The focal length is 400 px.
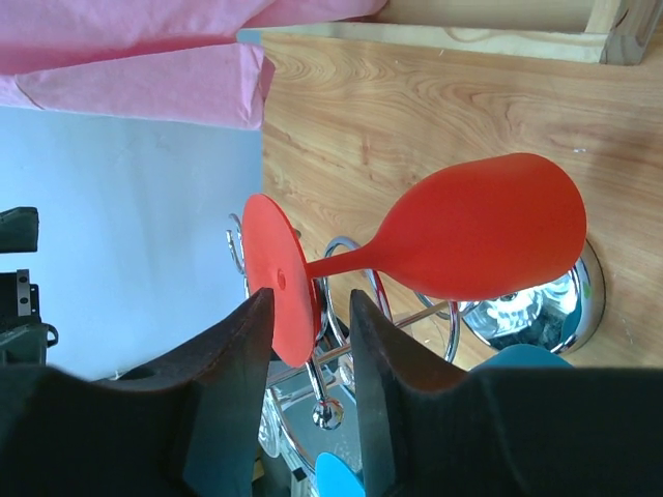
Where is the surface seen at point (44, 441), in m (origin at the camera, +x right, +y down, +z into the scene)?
(-0.024, 0.016, 0.033)

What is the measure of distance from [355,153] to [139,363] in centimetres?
73.4

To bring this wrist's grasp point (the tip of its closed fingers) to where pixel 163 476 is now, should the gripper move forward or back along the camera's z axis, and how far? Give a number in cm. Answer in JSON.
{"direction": "back", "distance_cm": 9.3}

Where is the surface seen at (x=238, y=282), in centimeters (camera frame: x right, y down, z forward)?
(-21.9, 8.9, 98.7)

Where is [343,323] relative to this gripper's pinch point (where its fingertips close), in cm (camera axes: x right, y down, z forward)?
(3.1, 10.8, 51.1)

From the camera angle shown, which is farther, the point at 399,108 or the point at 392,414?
the point at 399,108

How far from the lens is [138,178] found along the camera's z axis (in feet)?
2.47

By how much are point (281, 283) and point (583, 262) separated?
25.6cm

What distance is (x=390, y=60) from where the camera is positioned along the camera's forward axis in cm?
45.0

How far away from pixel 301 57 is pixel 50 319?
0.68 metres

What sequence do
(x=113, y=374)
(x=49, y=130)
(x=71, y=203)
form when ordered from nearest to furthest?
(x=49, y=130)
(x=71, y=203)
(x=113, y=374)

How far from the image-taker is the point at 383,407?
0.06 metres

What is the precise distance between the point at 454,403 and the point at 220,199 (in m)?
0.87

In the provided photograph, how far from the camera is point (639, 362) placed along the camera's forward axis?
298mm

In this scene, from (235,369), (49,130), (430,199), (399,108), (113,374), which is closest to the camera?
(235,369)

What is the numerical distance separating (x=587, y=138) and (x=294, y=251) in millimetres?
267

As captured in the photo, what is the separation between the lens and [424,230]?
19.3 centimetres

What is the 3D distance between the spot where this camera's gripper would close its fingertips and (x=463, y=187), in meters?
0.10

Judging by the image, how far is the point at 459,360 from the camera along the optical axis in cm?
45.5

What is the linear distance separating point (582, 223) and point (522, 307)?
0.15 metres

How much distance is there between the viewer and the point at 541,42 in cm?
26.0

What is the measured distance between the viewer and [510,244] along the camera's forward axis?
198 millimetres

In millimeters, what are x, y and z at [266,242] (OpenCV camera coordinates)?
(-26, -1, 171)

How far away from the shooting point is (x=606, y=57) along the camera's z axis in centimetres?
23.7

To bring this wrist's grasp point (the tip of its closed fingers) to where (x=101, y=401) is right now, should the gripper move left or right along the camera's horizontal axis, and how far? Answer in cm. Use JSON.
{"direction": "left", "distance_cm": 1.7}

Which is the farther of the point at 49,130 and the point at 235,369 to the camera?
the point at 49,130

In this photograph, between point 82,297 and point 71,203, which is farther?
point 82,297
